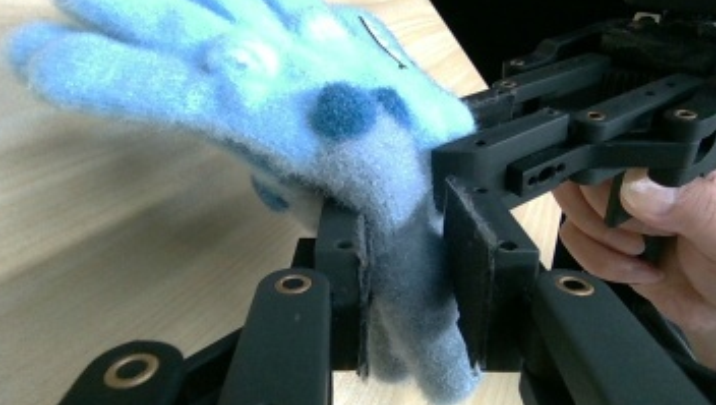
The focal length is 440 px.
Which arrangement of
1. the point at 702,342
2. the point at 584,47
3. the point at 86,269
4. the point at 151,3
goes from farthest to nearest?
1. the point at 702,342
2. the point at 584,47
3. the point at 86,269
4. the point at 151,3

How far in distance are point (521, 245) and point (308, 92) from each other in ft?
0.173

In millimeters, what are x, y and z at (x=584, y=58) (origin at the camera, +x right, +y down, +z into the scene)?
(88, -56, 167)

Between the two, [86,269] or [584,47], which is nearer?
[86,269]

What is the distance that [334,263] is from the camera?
0.253ft

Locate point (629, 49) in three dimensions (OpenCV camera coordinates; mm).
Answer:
(99, -56, 156)

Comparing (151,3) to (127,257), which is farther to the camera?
(127,257)

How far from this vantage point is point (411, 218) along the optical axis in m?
0.097

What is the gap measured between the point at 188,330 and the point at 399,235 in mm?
79

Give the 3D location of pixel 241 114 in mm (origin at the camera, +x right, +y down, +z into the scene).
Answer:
(-23, -17, 88)

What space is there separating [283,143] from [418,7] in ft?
1.143

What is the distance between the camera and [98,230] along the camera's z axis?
0.421 ft

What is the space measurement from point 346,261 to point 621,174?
11.5 centimetres

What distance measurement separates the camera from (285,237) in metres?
0.176

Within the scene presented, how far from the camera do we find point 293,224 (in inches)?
7.12

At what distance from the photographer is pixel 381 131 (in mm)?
99

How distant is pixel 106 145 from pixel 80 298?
1.92 inches

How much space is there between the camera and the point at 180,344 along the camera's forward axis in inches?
5.17

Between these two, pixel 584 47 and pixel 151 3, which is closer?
pixel 151 3

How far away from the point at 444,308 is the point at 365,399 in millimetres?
91

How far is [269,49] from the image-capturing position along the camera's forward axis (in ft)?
0.297

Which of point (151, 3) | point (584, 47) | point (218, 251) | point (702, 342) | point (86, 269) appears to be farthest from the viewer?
point (702, 342)

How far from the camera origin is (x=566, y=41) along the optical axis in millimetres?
173
